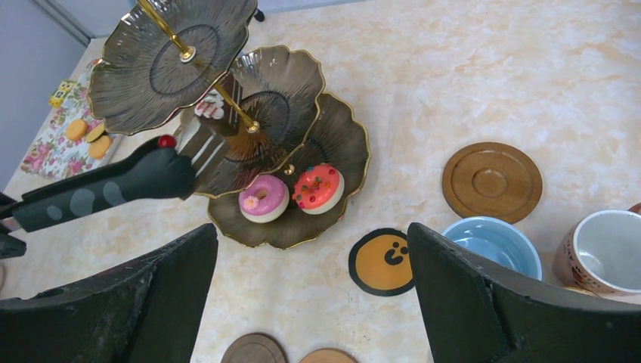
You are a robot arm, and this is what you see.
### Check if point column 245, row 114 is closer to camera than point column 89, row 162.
yes

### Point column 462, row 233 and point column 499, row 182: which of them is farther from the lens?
point column 499, row 182

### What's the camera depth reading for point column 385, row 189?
~17.2 inches

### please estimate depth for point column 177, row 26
~11.8 inches

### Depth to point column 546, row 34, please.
~18.4 inches

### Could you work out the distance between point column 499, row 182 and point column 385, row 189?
~5.4 inches

